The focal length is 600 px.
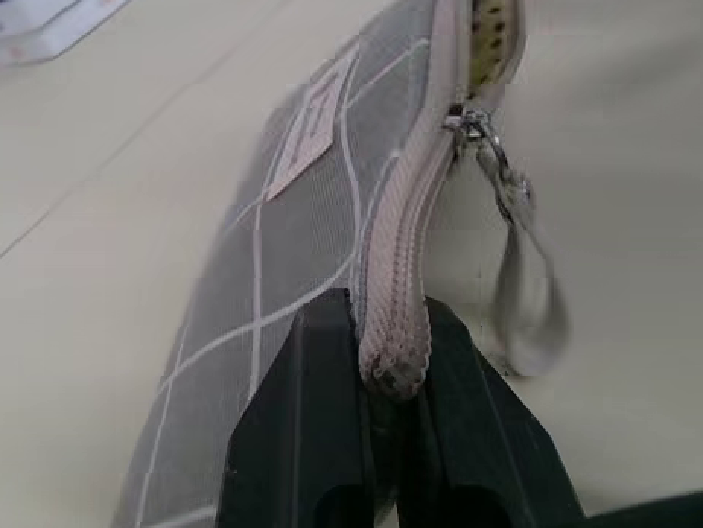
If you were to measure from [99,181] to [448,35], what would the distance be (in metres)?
0.222

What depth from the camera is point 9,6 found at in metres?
0.448

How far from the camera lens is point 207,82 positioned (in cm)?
33.8

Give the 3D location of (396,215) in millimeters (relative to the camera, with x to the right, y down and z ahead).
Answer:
(6, -7, 85)

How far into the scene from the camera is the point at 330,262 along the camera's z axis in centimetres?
11.7

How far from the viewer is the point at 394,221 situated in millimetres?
84

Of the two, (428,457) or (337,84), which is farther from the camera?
(337,84)

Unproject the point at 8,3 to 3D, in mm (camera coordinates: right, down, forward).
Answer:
(-270, -205, 447)

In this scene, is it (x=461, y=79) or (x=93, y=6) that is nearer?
(x=461, y=79)

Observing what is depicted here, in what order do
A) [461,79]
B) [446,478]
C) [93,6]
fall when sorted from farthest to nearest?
[93,6] → [461,79] → [446,478]

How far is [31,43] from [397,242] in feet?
1.642

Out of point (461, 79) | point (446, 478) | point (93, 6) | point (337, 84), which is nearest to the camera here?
point (446, 478)

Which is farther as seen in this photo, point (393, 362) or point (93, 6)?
point (93, 6)

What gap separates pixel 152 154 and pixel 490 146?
0.757 feet

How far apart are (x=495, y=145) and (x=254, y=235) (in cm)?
7.6

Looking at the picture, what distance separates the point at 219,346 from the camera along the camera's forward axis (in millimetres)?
140

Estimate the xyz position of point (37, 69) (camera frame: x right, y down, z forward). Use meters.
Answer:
(-0.257, -0.160, 0.470)

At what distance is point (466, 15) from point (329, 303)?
81mm

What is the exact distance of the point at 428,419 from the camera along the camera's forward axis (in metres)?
0.066

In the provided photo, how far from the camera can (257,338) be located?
0.126 meters

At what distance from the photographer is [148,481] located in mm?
133

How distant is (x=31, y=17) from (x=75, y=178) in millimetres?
237

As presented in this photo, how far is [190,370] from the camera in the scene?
0.480ft
